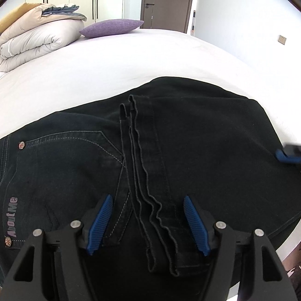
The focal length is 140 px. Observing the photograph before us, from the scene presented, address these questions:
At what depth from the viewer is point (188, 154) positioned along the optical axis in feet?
0.485

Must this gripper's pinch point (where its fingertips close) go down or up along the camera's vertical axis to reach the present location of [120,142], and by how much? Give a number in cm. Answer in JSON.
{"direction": "up", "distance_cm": 5.2}

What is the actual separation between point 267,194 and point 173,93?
18.9cm

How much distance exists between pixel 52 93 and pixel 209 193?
13.67 inches

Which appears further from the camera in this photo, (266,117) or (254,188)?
(266,117)

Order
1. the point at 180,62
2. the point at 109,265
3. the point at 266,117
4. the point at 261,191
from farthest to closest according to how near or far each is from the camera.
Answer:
the point at 180,62 → the point at 266,117 → the point at 261,191 → the point at 109,265

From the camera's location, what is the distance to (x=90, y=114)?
0.182 m

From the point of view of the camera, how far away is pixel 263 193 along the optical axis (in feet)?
0.416

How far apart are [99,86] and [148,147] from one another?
194 millimetres

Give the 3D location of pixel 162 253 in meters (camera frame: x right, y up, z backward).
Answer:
(0.009, -0.076, -0.087)

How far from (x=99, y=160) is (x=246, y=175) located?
170 mm

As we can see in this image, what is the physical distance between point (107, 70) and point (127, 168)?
11.41 inches

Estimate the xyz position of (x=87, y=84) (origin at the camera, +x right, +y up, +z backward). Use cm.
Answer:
(-13.4, 14.3, -26.3)

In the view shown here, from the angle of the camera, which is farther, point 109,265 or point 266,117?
point 266,117

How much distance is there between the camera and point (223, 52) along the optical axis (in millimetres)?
556

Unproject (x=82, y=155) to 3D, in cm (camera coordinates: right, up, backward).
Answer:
(-7.6, -0.5, -14.9)

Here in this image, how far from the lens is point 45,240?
0.173 ft

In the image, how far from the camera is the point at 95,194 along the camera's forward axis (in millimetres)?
128

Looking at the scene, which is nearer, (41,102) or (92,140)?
(92,140)

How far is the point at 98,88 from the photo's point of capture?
0.823 ft

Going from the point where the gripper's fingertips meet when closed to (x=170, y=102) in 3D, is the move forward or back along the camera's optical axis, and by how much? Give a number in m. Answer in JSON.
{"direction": "forward", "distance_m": 0.050}

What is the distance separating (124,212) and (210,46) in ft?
2.909

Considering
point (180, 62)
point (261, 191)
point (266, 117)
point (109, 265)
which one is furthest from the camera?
point (180, 62)

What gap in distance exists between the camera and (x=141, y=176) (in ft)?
0.430

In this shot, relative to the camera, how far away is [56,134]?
0.534 feet

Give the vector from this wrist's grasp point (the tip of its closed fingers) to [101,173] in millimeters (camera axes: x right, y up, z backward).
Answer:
(-48, 19, -12)

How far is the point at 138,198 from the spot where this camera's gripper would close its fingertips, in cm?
1.1
